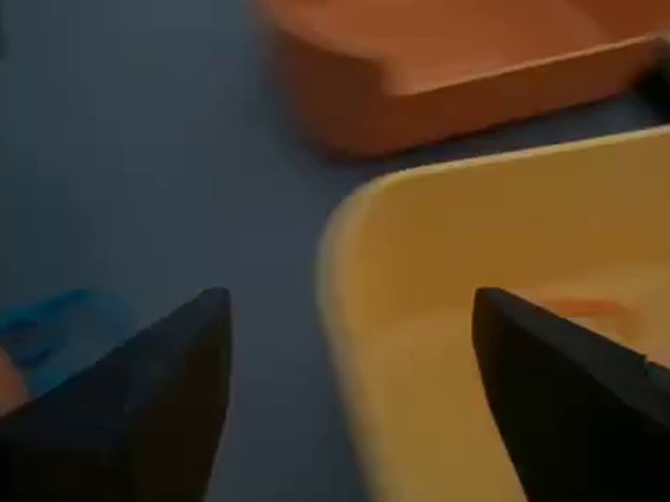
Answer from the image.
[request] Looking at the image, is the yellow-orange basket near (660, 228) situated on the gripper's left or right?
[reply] right
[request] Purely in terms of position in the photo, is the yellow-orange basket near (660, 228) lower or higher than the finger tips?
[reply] higher
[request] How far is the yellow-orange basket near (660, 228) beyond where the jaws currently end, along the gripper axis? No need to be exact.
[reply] 10 cm
